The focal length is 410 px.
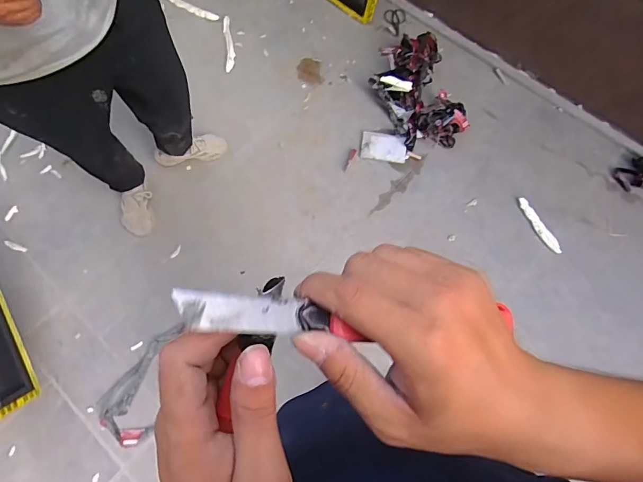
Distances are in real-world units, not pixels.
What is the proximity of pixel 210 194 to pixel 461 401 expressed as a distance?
1564 mm

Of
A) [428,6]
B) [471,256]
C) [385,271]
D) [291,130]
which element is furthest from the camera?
[428,6]

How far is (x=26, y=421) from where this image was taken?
1.35 m

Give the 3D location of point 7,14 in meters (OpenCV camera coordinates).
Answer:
(-0.459, -0.331, 0.598)

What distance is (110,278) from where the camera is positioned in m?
1.55

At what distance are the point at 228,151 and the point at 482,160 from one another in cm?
105.7

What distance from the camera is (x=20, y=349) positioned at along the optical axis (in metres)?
1.19

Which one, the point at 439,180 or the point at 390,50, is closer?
the point at 439,180

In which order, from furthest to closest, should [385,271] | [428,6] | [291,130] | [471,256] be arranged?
[428,6] → [291,130] → [471,256] → [385,271]

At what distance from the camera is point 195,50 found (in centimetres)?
189.4

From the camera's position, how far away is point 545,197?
1.61 meters

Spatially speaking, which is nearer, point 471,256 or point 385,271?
point 385,271

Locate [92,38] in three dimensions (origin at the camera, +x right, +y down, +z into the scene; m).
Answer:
(-0.493, -0.435, 0.882)

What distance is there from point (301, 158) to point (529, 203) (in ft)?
3.08

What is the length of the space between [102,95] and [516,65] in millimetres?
1719

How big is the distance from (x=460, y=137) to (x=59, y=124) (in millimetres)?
1446

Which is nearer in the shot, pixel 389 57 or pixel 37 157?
pixel 37 157

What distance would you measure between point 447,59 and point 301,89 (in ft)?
2.51

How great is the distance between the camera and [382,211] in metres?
1.64

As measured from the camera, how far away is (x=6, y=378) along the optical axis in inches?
43.60

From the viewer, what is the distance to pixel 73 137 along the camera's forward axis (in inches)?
44.39

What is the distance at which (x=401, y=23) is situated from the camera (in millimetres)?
2075

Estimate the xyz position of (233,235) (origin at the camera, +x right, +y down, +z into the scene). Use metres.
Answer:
(-0.342, -0.020, 1.597)
